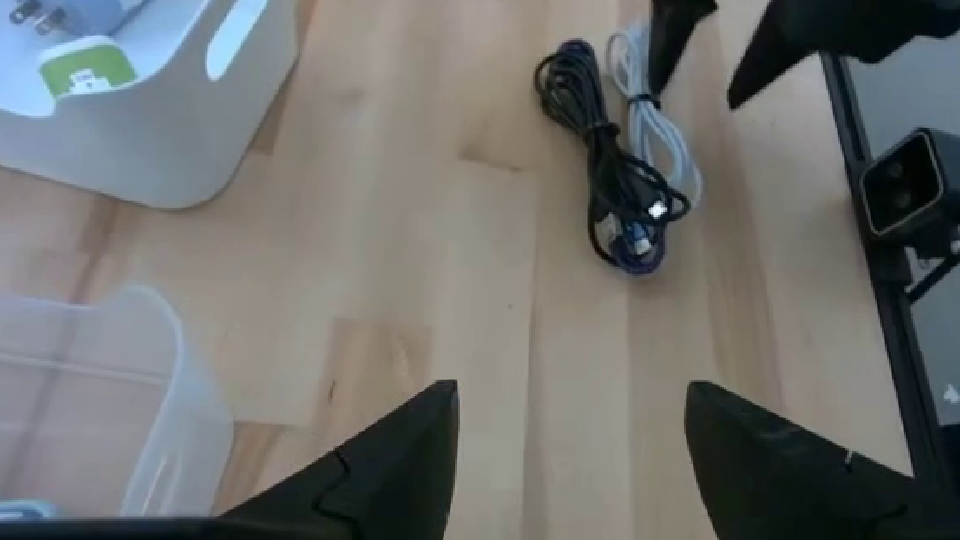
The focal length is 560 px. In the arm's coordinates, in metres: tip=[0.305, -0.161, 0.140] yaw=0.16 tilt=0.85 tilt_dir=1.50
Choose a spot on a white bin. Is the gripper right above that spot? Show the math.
White bin: pixel (99, 422)
Spot straight below the gripper: (468, 504)
Error right in the image ≈ -0.143 m
Error up in the image ≈ 0.026 m
Image right, in the arm's axes = (cos(yaw), sin(yaw)) = (cos(0.16), sin(0.16)) = (0.987, 0.159)
Image up, in the arm's axes = (-sin(yaw), cos(yaw)) = (-0.159, 0.987)
Move = error right × image right + error up × image up = -0.143 × (0.987, 0.159) + 0.026 × (-0.159, 0.987) = (-0.145, 0.003) m
Target = tip + move = (0.305, -0.161) + (-0.145, 0.003) = (0.160, -0.158) m
Length of the move = √((-0.145)² + 0.003²) = 0.145 m
Lined up (within 0.02 m)? 0.145 ≥ 0.02, so no
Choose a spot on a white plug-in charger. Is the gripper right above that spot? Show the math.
White plug-in charger: pixel (99, 16)
Spot straight below the gripper: (468, 504)
Error right in the image ≈ -0.189 m
Error up in the image ≈ 0.211 m
Image right, in the arm's axes = (cos(yaw), sin(yaw)) = (cos(0.16), sin(0.16)) = (0.987, 0.159)
Image up, in the arm's axes = (-sin(yaw), cos(yaw)) = (-0.159, 0.987)
Move = error right × image right + error up × image up = -0.189 × (0.987, 0.159) + 0.211 × (-0.159, 0.987) = (-0.220, 0.178) m
Target = tip + move = (0.305, -0.161) + (-0.220, 0.178) = (0.085, 0.017) m
Length of the move = √((-0.220)² + 0.178²) = 0.283 m
Lined up (within 0.02 m)? 0.283 ≥ 0.02, so no
